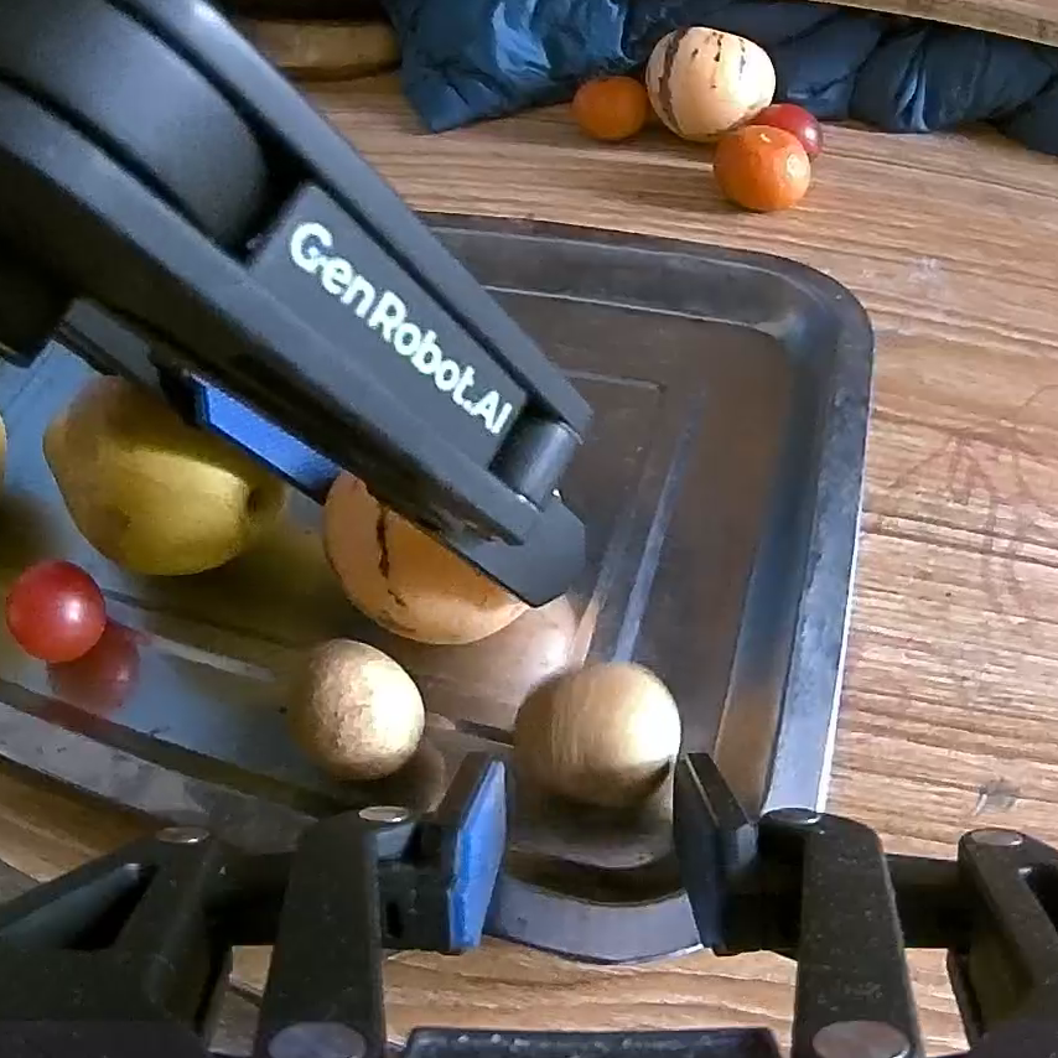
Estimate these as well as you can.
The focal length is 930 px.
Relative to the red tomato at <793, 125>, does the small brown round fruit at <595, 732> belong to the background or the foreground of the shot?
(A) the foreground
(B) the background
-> (A) the foreground
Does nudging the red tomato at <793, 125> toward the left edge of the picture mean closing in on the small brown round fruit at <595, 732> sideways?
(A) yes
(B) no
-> (A) yes
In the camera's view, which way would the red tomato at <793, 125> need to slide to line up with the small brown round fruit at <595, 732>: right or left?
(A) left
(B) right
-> (A) left
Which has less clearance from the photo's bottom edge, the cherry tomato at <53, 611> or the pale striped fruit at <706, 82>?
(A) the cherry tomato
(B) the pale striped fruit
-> (A) the cherry tomato
